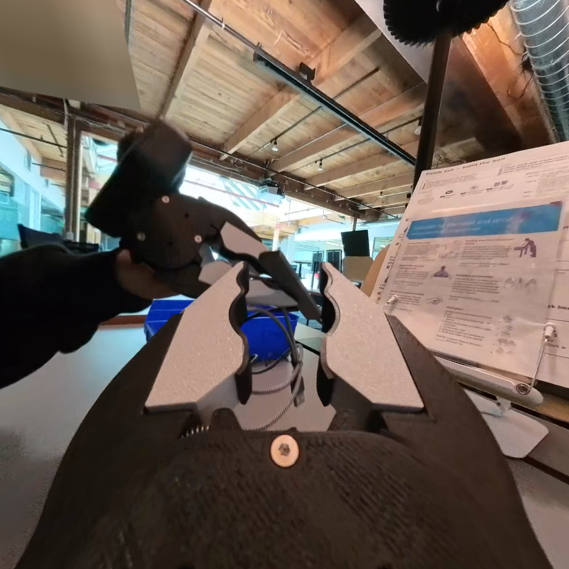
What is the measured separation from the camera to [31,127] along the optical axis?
4405 mm

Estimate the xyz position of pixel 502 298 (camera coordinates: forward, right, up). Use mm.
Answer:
(338, 308, -20)

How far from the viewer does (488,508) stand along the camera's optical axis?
0.045m

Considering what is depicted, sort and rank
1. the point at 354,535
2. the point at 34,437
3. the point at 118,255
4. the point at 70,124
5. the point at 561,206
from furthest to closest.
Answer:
1. the point at 70,124
2. the point at 561,206
3. the point at 34,437
4. the point at 118,255
5. the point at 354,535

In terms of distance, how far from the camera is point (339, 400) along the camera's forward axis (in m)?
0.072

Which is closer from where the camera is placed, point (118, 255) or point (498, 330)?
point (118, 255)

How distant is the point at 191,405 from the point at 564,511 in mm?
400

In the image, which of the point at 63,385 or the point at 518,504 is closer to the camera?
the point at 518,504

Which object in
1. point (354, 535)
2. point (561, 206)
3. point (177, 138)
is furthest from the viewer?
point (561, 206)

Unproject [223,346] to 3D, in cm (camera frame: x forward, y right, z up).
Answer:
(7.8, -2.0, -2.0)

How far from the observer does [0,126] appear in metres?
4.152

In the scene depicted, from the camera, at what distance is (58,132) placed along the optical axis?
447.9 centimetres

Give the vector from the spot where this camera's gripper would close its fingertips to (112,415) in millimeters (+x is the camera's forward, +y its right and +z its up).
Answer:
(-93, -43, -47)

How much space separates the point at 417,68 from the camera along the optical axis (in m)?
1.604

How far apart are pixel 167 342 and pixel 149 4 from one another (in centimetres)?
392.9

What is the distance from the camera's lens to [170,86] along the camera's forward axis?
3543mm

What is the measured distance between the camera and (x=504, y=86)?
229.9 cm

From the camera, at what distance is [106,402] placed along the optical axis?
6.2 cm

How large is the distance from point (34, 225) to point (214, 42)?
4.819m

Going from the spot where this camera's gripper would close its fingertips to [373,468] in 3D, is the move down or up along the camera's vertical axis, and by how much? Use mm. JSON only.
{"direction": "down", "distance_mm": 51}

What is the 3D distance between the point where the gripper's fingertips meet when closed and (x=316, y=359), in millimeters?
468

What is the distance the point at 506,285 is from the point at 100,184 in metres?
6.560

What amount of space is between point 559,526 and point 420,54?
224.4 cm

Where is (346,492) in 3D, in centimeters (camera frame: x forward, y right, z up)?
(4.4, 1.1, -3.8)

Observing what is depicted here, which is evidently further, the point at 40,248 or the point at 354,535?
the point at 40,248

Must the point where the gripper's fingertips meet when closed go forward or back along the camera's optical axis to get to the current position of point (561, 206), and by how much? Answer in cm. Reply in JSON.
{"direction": "forward", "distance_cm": 19.3}

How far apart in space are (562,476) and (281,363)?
0.414 meters
